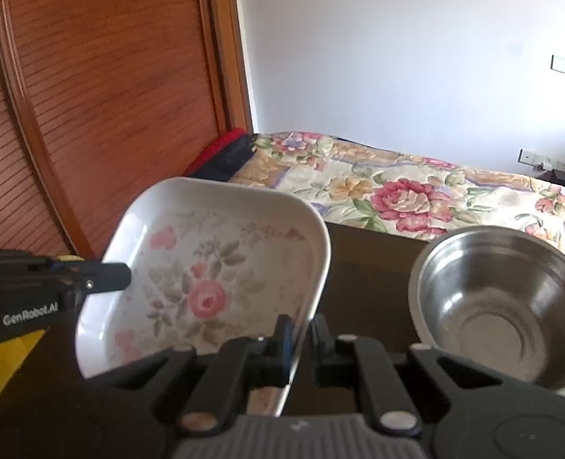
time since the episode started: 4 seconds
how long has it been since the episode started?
it's been 4 seconds since the episode started.
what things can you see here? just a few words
floral tray, metal bowl, floral fabric, wooden panel, gripper
How far is the large bowl @ (505, 299) from me, looking through this camera?
Close to 24.5 centimetres.
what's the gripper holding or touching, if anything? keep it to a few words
a white tray with flowers
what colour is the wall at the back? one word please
white
Along the viewing direction, how far away is the spot at (464, 95)?
Roughly 151.8 centimetres from the viewpoint.
Estimate the distance from the camera to the spot at (144, 19).
Approximately 75.5 centimetres.
Looking at this photo, is the spot at (439, 292) farther from the camera than the spot at (240, 129)? True or false?
false
